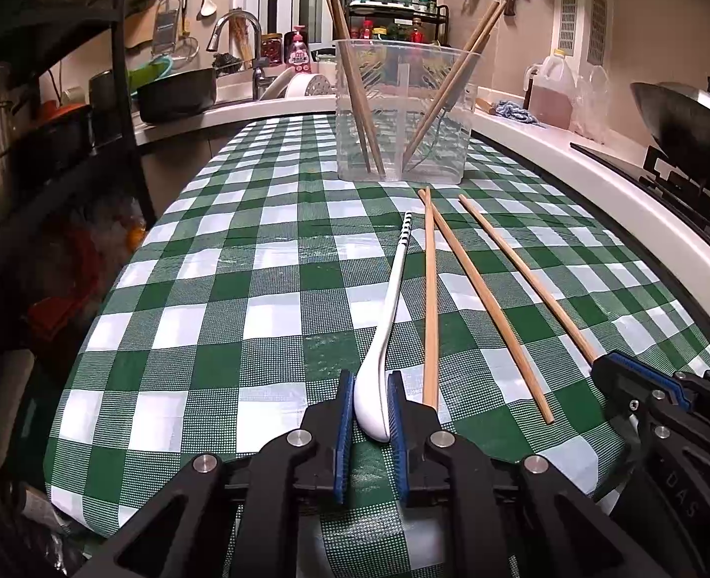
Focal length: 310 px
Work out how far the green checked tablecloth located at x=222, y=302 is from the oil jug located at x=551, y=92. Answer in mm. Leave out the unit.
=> 924
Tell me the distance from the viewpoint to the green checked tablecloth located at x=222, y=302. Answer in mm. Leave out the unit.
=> 170
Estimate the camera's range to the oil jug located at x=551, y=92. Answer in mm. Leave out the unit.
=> 586
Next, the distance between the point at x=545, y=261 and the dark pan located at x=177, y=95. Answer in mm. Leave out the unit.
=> 775
